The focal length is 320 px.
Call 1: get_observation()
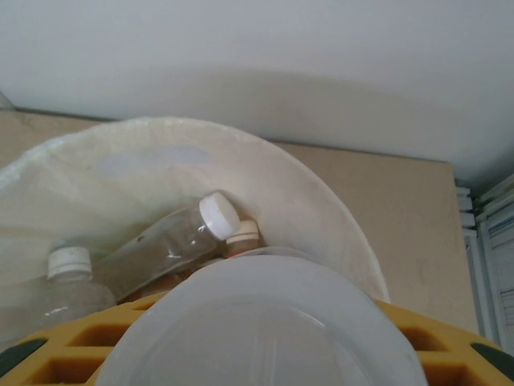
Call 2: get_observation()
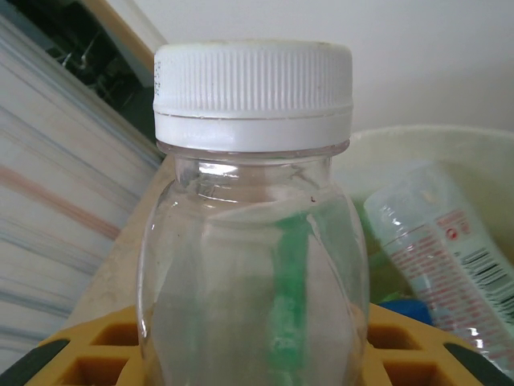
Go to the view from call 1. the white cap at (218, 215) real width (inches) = 1
